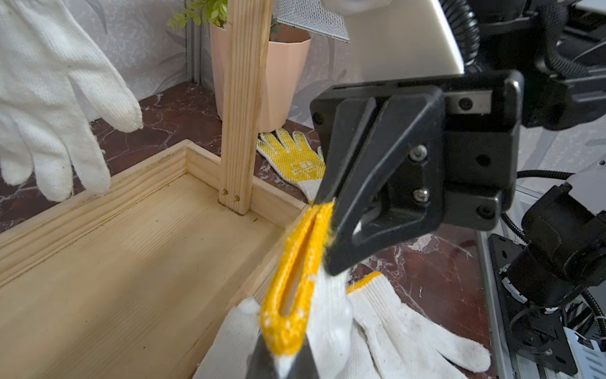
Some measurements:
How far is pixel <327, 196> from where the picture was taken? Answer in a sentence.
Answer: It's 12.5 cm away.
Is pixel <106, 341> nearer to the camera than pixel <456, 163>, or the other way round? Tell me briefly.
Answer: Should be pixel <456, 163>.
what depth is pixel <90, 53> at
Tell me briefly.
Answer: Roughly 22.0 cm from the viewpoint.
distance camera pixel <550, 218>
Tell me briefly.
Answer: Somewhere near 37.6 cm.
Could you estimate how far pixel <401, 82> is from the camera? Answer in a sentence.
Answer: I'd say 15.4 cm.
